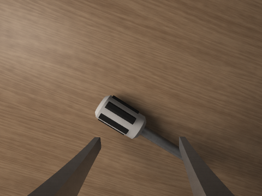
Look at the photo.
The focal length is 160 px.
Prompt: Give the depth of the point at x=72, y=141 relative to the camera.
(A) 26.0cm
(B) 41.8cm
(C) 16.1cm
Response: C

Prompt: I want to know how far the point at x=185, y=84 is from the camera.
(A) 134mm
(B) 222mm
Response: A

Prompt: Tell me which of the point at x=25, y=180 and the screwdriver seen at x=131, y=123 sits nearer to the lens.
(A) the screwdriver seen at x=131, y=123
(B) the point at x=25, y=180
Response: A

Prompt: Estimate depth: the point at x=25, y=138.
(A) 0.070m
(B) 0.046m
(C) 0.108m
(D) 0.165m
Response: D

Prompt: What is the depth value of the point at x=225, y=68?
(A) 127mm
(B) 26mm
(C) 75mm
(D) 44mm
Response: A

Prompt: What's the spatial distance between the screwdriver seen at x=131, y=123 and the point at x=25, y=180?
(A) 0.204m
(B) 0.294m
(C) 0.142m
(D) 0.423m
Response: C

